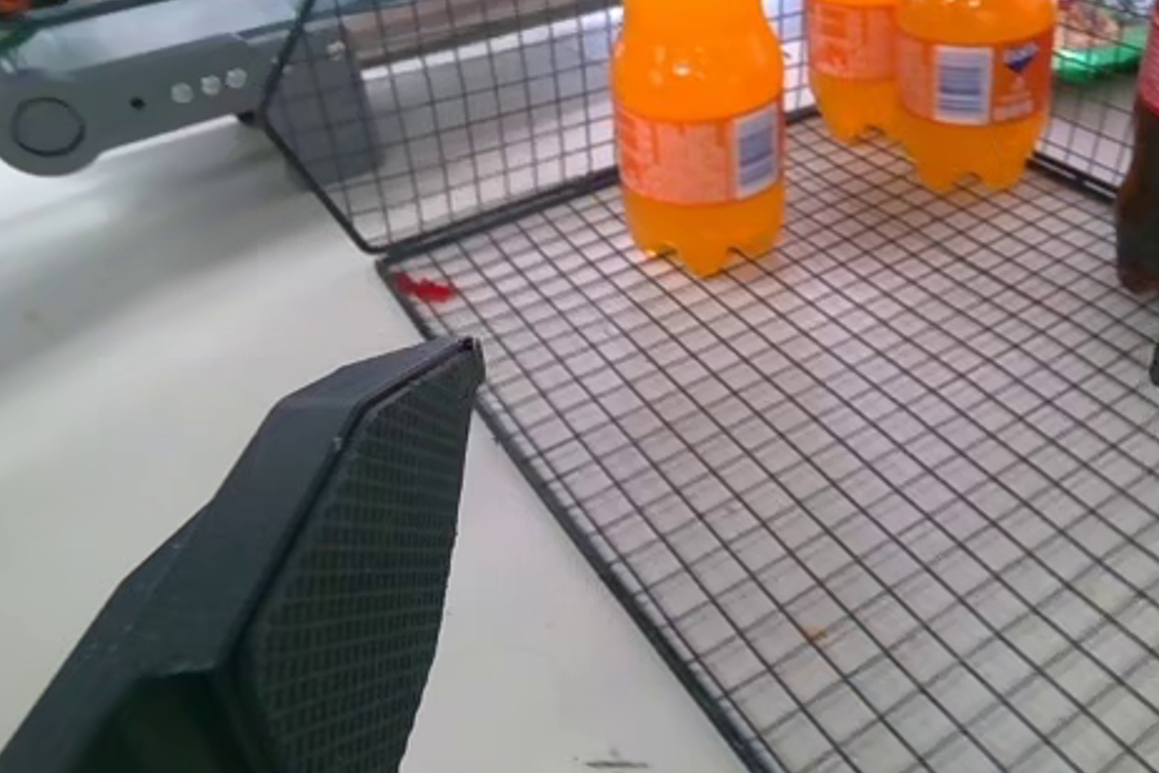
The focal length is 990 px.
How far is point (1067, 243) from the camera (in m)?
0.378
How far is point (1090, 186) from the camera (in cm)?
41.2
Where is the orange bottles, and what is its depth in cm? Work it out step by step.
Position in the image: (697, 66)
Endpoints: (617, 38), (775, 31)
Span in the image = √((775 − 617)² + (38 − 31)²) = 158 px
Actual span ≈ 5.4 cm
Distance from the camera = focal length × actual span ÷ span in the image = 990 × 5.4 ÷ 158 = 33.8 cm
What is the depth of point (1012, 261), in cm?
37.2
